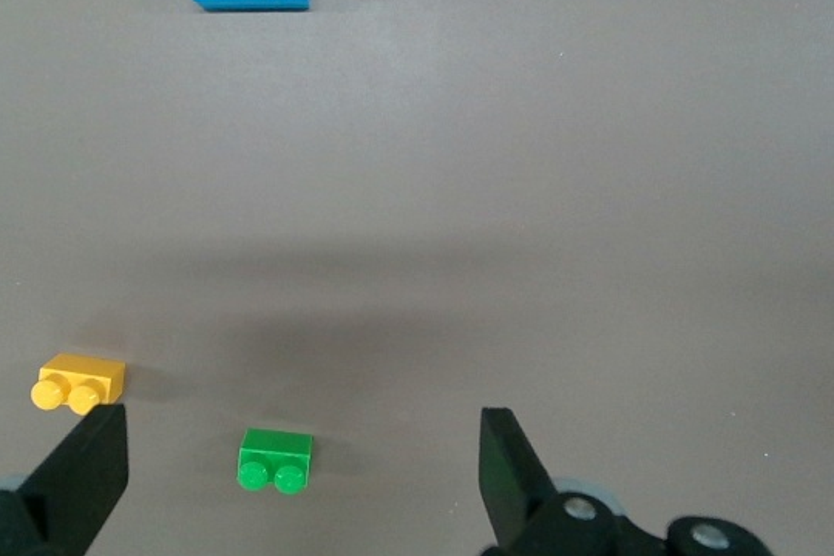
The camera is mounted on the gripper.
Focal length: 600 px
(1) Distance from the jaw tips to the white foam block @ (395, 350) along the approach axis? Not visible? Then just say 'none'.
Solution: none
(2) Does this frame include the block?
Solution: yes
